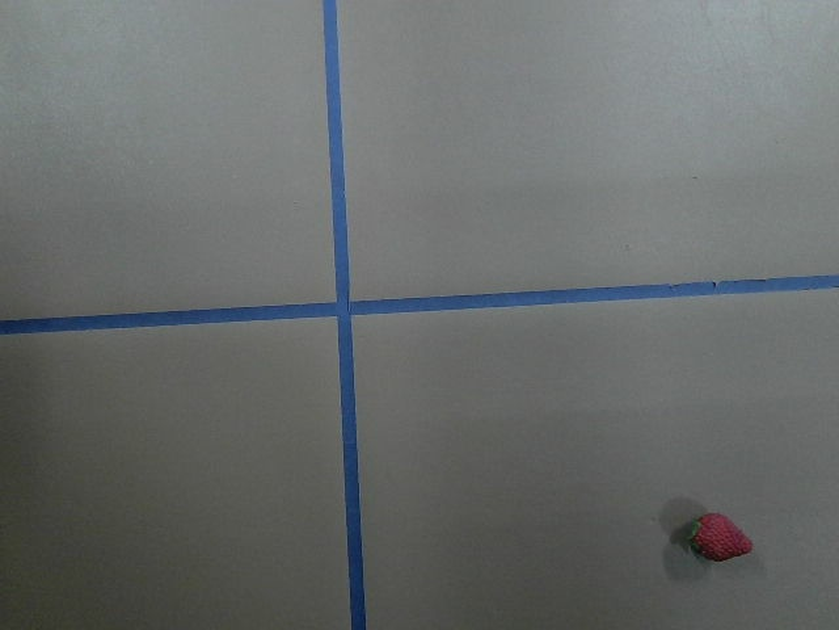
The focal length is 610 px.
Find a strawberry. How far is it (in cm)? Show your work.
Pixel: (717, 538)
Endpoints: (702, 554), (733, 525)
Apparent size = sqrt((733 - 702)**2 + (554 - 525)**2) = 42 px
True size ~ 2.7 cm
Distance = focal length * true size / apparent size = 610 * 2.7 / 42 = 39.2 cm
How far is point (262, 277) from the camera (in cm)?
43.4
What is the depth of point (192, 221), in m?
0.437
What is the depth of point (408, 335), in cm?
43.1
